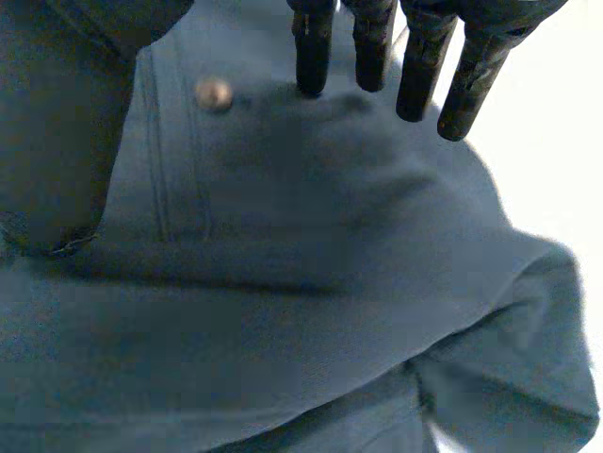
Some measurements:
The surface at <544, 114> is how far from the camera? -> approximately 23.7 in
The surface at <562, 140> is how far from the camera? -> approximately 22.8 in
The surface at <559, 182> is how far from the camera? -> approximately 22.7 in
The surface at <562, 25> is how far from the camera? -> approximately 23.5 in
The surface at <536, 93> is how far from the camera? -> approximately 24.2 in
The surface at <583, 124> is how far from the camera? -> approximately 22.1 in
